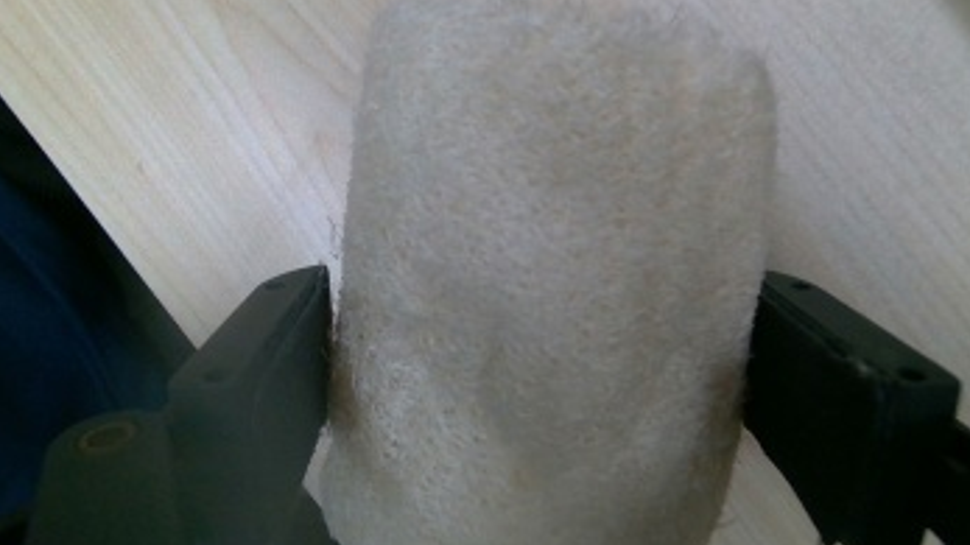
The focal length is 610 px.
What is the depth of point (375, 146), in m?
0.076
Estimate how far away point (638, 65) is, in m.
0.067
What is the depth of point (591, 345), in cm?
7.3
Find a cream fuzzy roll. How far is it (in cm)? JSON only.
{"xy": [552, 297], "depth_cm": 7.1}
